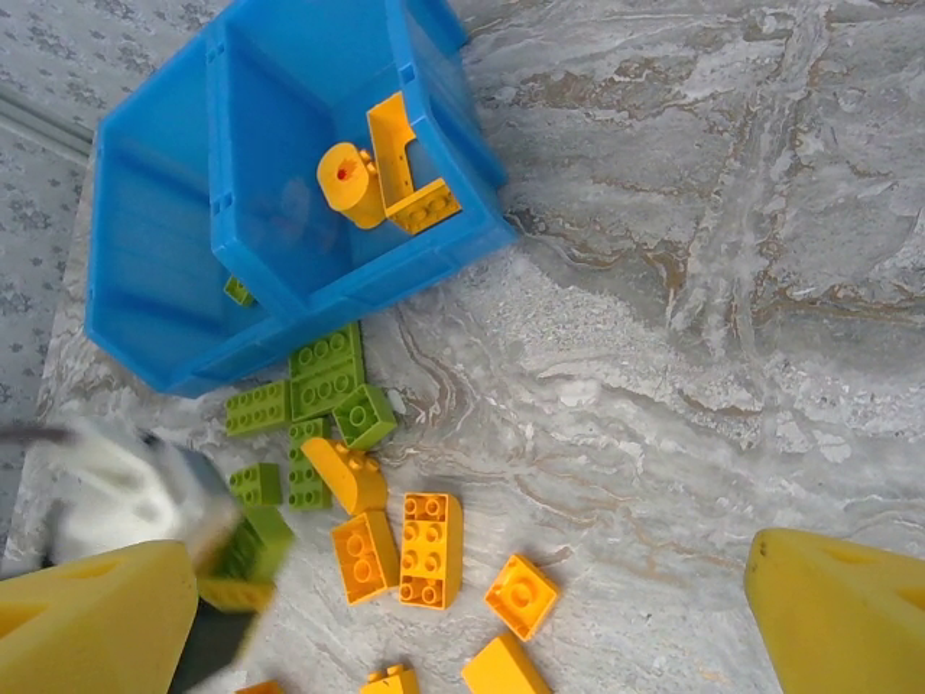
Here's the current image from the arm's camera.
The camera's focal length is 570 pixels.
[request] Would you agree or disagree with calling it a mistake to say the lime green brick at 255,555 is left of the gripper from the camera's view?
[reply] disagree
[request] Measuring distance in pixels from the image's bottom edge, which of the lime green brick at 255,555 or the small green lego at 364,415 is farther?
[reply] the small green lego
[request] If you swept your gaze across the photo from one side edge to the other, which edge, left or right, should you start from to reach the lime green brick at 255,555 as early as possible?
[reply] left
